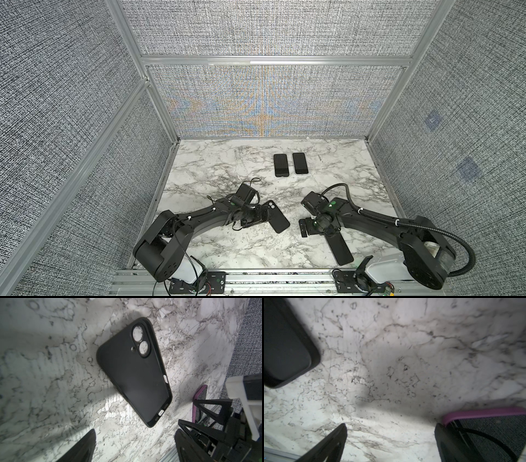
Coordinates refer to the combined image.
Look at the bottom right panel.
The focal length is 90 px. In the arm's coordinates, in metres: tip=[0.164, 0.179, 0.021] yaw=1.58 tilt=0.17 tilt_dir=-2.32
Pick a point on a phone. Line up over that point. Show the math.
Phone: pixel (483, 411)
Spot straight below the gripper: (391, 420)
Offset right in the picture ≈ 0.088 m
Offset up in the picture ≈ 0.021 m
Picture right, in the arm's axes = (cos(yaw), sin(yaw)) = (cos(1.58), sin(1.58)) = (-0.009, 1.000)
Picture up, in the arm's axes = (-sin(yaw), cos(yaw)) = (-1.000, -0.009)
Move = offset right · picture right + offset up · picture up = 0.088 · (-0.009, 1.000) + 0.021 · (-1.000, -0.009) = (-0.022, 0.088) m
New position = tip + move = (0.164, 0.179) + (-0.022, 0.088) = (0.142, 0.267) m
Distance to move = √((-0.022)² + 0.088²) = 0.091 m
Lined up to begin with (within 0.02 m)? 0.091 ≥ 0.02, so no
